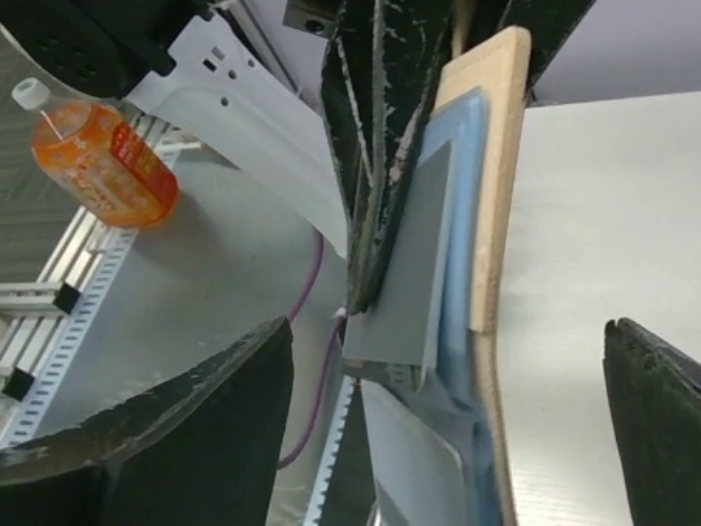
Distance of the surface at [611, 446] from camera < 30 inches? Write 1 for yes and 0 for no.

1

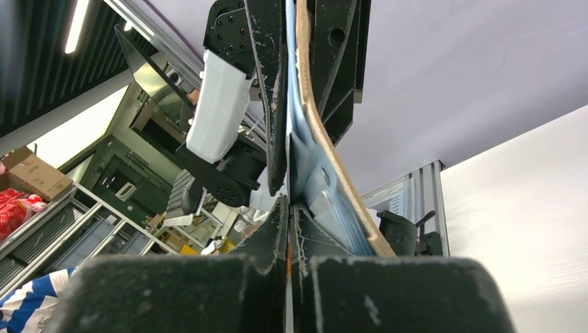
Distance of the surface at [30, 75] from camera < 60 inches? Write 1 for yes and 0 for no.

0

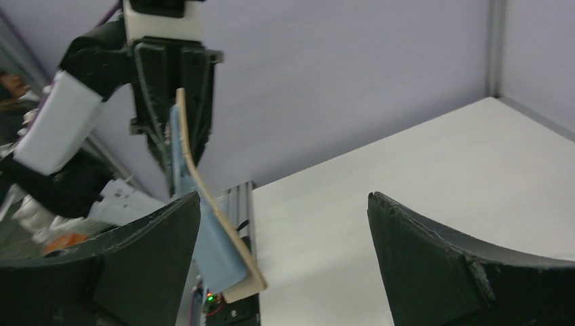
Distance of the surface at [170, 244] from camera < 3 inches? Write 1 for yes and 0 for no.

0

